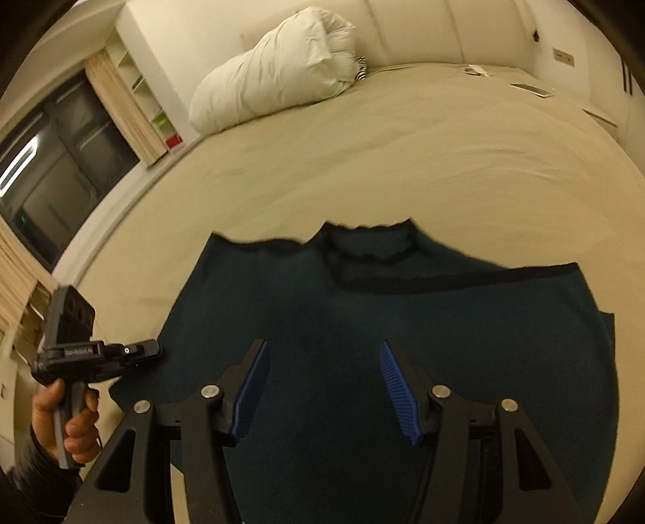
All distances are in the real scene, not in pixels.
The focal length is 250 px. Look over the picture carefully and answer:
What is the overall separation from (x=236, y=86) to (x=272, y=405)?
119.3cm

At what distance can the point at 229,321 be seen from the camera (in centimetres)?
22.2

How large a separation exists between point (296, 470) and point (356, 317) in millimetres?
123

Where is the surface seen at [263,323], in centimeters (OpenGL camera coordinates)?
(-5.2, -3.9, -20.9)

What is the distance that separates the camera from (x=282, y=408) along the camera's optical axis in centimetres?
16.0

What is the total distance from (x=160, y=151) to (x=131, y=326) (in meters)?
2.48

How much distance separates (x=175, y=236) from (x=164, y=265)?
8.7cm

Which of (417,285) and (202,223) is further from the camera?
(202,223)

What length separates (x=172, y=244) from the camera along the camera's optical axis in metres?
0.43

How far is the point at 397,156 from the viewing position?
0.35 m

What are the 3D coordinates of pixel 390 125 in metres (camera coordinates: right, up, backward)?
(0.143, 0.332, -0.444)

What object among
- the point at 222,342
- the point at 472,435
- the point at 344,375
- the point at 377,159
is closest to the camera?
the point at 472,435

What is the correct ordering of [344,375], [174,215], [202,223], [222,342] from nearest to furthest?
[344,375]
[222,342]
[202,223]
[174,215]

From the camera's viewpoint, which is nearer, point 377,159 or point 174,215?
point 377,159

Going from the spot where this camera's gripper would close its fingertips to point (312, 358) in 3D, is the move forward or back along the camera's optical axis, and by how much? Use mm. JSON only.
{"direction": "forward", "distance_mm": 48}

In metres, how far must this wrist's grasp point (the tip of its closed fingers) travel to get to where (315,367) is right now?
0.05

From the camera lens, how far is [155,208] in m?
0.65

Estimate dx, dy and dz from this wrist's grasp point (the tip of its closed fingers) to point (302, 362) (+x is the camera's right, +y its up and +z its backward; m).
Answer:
(-0.017, -0.025, -0.048)

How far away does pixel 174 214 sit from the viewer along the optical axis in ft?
1.74

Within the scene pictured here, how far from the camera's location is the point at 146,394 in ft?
0.67

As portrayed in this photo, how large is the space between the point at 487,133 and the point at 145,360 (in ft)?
2.06

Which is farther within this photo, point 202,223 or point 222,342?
point 202,223

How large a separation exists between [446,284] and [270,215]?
270 millimetres

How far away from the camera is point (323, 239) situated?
0.840 feet

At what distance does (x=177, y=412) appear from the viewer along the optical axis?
6.5cm

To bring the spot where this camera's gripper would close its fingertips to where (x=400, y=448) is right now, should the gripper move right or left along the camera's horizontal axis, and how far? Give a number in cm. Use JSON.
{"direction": "right", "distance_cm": 4.6}

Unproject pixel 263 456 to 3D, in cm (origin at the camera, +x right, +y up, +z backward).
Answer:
(-4.4, -12.8, -14.2)
